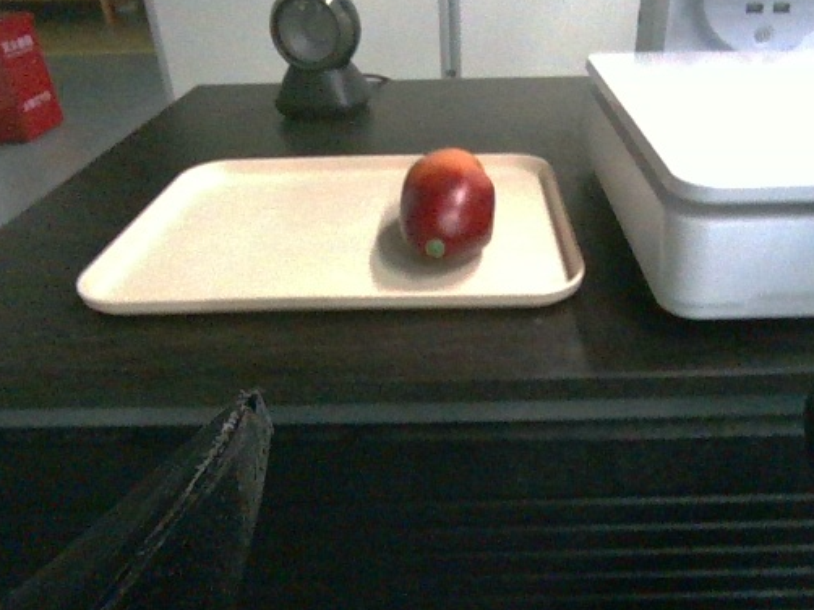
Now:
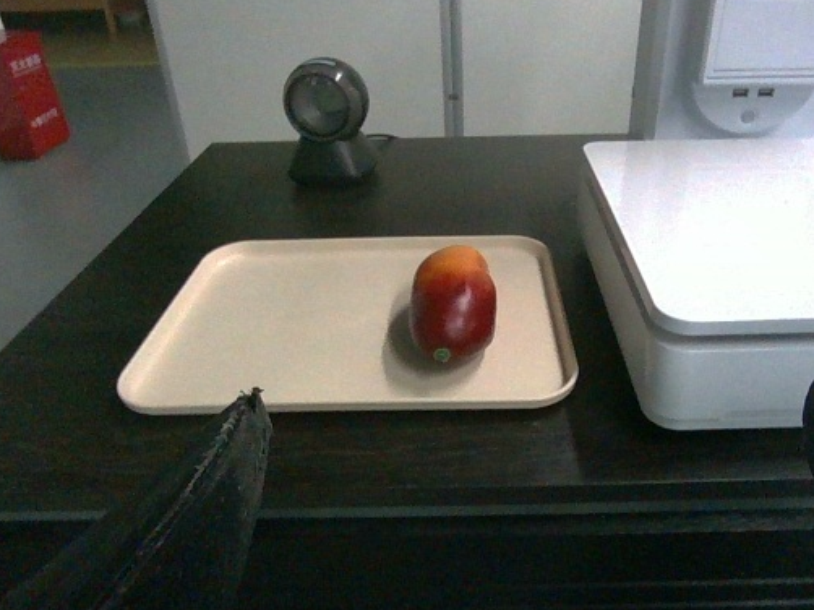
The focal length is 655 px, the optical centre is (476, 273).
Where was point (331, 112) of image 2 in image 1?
[320, 39]
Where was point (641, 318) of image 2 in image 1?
[655, 199]
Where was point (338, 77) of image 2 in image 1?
[328, 0]
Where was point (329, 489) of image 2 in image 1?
[309, 383]
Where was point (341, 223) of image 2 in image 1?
[331, 150]
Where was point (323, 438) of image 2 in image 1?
[304, 336]
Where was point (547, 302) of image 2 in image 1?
[550, 213]
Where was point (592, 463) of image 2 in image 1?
[602, 357]
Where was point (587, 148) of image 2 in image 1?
[593, 58]
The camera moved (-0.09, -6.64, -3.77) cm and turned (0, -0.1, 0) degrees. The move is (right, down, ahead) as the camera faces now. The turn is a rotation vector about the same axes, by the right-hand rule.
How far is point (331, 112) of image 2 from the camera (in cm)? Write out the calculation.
Same point in image 1: (320, 39)
Lens distortion: small
Without the rotation = (320, 39) rotated by (0, 0.1, 0) degrees = (321, 39)
Shift in y = 39 - 112 = -73 px
Pixels from centre = 39 - 273 = -234 px
Depth = (focal length * move down - pixels from centre * move ahead) / shift = (655 * (-6.64) - (-234) * (-3.77)) / (-73) = (-4349.2 - 882.18) / (-73) = -5231.38 / (-73) = 71.7 cm
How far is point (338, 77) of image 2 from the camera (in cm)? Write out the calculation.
Same point in image 1: (328, 0)
Lens distortion: small
Without the rotation = (328, 0) rotated by (0, 0.1, 0) degrees = (329, 0)
Shift in y = 0 - 77 = -77 px
Pixels from centre = 0 - 273 = -273 px
Depth = (focal length * move down - pixels from centre * move ahead) / shift = (655 * (-6.64) - (-273) * (-3.77)) / (-77) = (-4349.2 - 1029.21) / (-77) = -5378.41 / (-77) = 69.8 cm
